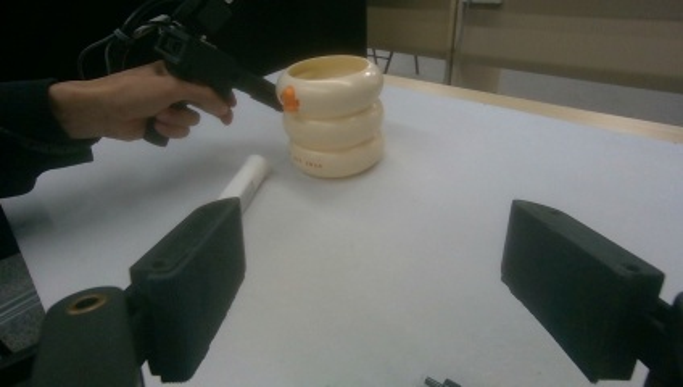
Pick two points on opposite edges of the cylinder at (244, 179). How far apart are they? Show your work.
Actual size ~ 2.4 cm
Opposite edges: (236, 174), (258, 188)
Size in pixels = sqrt((258 - 236)**2 + (188 - 174)**2) = 26 px
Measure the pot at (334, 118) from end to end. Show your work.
Actual size ~ 12.8 cm
Opposite edges: (330, 55), (330, 178)
Size in pixels = 178 - 55 = 123 px
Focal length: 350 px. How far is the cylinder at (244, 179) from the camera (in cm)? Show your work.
Depth = focal length * actual size / size in pixels = 350 * 2.4 / 26 = 32.3 cm
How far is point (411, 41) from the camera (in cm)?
168.7
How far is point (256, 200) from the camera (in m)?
0.34
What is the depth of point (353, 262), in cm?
26.0
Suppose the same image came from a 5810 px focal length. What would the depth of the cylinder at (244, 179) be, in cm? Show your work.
Depth = focal length * actual size / size in pixels = 5810 * 2.4 / 26 = 536.3 cm
